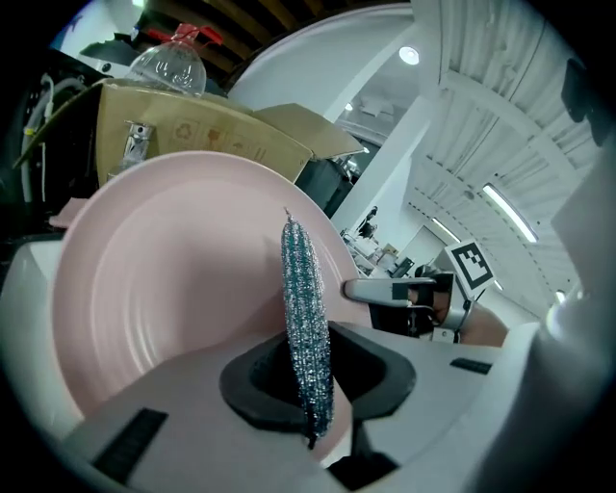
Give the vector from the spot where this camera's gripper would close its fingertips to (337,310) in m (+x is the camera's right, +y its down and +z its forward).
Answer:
(0.024, 0.021, 0.055)

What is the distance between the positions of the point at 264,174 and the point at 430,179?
13.000 ft

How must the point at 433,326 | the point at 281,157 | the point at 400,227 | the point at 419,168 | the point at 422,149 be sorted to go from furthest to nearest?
the point at 400,227
the point at 419,168
the point at 422,149
the point at 281,157
the point at 433,326

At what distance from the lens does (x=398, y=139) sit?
1.090 metres

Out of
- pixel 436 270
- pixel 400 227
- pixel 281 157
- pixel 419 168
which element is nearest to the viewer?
pixel 436 270

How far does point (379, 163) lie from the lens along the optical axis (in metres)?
1.211

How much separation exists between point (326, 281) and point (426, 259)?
17.784ft

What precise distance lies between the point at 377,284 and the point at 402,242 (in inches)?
208.18

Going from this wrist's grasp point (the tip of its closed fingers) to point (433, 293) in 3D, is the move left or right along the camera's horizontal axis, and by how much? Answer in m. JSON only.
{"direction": "right", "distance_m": 0.136}

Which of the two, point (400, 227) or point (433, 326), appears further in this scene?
point (400, 227)

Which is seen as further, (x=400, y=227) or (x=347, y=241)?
(x=400, y=227)

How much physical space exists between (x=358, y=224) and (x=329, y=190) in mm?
491

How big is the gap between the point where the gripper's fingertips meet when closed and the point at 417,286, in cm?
11.9

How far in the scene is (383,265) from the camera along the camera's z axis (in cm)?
489.8

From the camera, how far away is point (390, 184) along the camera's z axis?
4.281ft

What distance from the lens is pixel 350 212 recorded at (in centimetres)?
138.6

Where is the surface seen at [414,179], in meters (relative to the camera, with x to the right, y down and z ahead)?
(2.631, -1.760, 3.002)

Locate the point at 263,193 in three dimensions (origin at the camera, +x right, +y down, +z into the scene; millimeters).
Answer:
(-47, -55, 134)

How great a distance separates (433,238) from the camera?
12.772 feet

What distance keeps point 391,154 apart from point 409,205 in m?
4.082

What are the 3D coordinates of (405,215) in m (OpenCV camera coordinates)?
(3.236, -1.148, 4.344)

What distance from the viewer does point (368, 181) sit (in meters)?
1.280

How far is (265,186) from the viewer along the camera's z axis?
13.4 centimetres

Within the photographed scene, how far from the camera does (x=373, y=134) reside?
3.749 m

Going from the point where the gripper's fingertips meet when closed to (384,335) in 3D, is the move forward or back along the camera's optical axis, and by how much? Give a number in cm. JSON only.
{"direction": "back", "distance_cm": 4.0}

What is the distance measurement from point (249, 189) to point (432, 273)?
0.233m

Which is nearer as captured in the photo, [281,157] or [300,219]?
[300,219]
